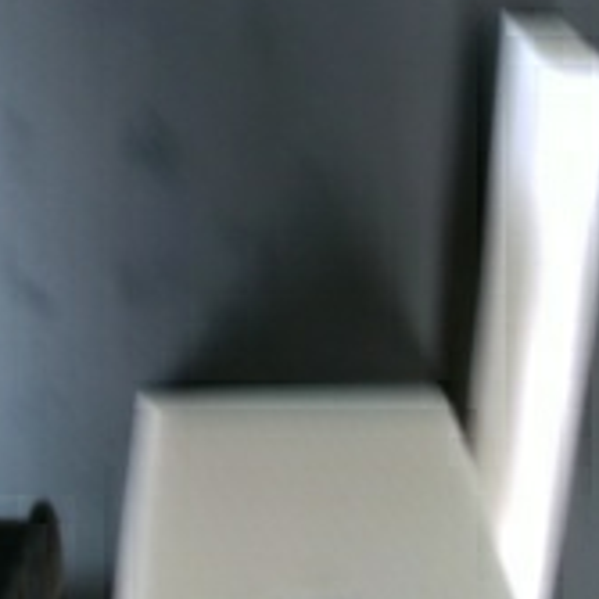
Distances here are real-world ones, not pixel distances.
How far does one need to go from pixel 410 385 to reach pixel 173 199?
10.5 cm

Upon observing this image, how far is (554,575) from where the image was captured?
276 millimetres

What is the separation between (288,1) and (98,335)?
0.100m

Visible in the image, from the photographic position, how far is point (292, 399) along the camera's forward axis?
0.228 meters

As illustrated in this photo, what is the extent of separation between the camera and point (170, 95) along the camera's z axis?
0.194 m

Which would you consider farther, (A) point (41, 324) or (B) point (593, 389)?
(B) point (593, 389)

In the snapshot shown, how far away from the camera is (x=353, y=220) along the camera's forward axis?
0.699 ft

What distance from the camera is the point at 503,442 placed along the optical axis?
0.217 metres

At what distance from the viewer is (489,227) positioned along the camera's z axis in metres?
0.220

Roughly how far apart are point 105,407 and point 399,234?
0.121 meters

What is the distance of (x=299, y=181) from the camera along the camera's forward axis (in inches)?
8.14

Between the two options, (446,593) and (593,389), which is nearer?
(446,593)

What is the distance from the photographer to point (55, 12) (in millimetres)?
183

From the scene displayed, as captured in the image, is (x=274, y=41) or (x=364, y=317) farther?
(x=364, y=317)

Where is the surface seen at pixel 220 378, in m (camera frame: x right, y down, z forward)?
(-0.031, 0.018, 0.226)

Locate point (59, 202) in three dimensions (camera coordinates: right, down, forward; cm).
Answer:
(-8.4, -1.9, 20.0)

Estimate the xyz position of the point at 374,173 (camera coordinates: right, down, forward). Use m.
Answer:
(0.028, -0.026, 0.209)

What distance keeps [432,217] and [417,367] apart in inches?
1.51

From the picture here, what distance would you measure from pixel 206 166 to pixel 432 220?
86 millimetres

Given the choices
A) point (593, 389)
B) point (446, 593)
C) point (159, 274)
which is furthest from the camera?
point (593, 389)

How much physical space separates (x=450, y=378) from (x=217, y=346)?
0.319ft

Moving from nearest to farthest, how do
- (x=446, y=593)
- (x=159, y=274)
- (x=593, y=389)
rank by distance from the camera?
(x=446, y=593) < (x=159, y=274) < (x=593, y=389)

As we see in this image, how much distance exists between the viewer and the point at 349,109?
20.1cm
